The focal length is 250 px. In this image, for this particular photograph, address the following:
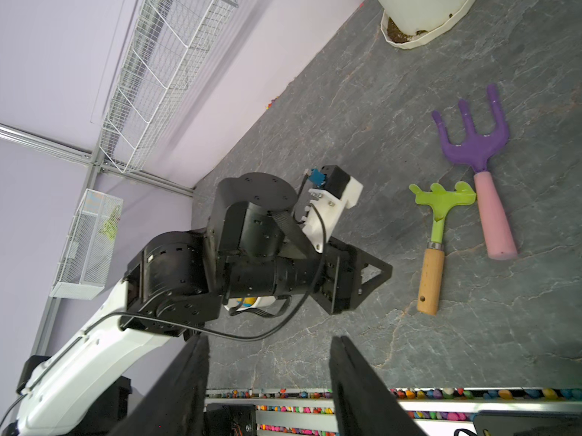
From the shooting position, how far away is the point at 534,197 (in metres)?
0.317

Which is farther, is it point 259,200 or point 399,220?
point 399,220

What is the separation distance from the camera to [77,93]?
60.6 cm

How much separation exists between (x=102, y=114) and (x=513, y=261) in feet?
3.062

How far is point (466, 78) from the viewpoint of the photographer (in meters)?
0.395

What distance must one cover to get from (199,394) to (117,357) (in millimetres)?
192

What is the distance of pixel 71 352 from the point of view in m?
0.232

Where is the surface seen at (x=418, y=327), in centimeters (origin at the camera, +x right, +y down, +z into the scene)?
(17.1, 13.9, 36.6)

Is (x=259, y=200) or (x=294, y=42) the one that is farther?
(x=294, y=42)

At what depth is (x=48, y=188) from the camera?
688 millimetres

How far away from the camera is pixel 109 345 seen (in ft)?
0.692

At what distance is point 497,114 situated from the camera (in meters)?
0.357

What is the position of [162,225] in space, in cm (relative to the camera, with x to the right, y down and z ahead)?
(-51.1, 2.7, 94.2)

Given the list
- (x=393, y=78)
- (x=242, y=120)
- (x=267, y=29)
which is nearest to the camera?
(x=393, y=78)

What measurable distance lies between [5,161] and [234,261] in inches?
35.30

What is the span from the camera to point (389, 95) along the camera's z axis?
478 mm

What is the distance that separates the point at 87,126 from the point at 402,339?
36.55 inches

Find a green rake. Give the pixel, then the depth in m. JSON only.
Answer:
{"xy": [435, 241], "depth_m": 0.365}
